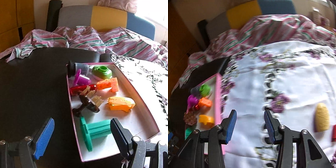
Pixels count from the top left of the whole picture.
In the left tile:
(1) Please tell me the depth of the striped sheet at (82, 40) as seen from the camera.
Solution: about 69.0 cm
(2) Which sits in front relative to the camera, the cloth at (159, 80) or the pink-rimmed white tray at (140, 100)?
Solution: the pink-rimmed white tray
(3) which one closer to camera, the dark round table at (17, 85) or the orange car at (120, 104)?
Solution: the orange car
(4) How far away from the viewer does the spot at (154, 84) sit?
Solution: about 36.5 cm
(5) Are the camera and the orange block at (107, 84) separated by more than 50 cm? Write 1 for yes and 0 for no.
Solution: 0
